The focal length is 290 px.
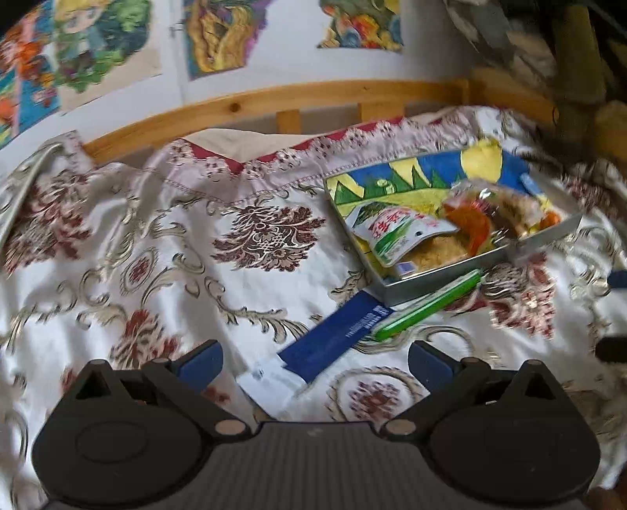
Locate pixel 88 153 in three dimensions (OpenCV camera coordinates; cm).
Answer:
(-44.8, -23.4, 40.3)

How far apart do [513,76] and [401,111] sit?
32.1 centimetres

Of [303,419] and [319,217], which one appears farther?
[319,217]

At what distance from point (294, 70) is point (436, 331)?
0.595 m

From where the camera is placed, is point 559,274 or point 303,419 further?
point 559,274

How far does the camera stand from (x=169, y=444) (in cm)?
4.8

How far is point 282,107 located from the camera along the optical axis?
513 millimetres

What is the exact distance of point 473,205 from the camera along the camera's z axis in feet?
1.016

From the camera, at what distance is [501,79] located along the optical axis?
1.684 ft

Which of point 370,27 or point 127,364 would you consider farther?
point 370,27

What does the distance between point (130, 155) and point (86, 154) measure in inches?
3.67

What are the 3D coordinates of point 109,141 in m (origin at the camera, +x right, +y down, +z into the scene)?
(-0.403, -0.255, 0.416)

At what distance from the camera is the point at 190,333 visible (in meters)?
0.217

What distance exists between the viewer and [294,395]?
20.4 centimetres

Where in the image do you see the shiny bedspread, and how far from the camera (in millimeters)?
[164,251], 308 millimeters

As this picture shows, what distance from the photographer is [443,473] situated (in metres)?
0.042

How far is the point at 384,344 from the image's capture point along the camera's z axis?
0.248 metres

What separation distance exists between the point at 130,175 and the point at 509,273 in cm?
52.1
